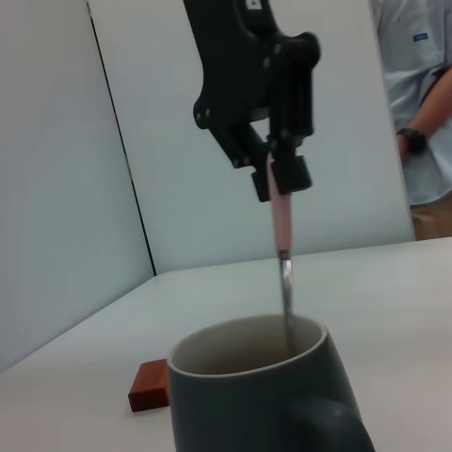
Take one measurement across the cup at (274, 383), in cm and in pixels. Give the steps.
Physical size ≈ 8.2 cm
Endpoints: (169, 383), (349, 383)
Apparent size = 349 - 169 = 180 px
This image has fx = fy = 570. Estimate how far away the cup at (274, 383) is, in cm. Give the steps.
Distance from the camera = focal length · physical size / apparent size = 570 · 8.2 / 180 = 26.0 cm
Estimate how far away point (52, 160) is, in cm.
76.5
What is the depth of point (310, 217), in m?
0.826
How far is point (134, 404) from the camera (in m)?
0.447
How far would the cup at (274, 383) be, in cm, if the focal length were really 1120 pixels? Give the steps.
Distance from the camera = focal length · physical size / apparent size = 1120 · 8.2 / 180 = 51.0 cm
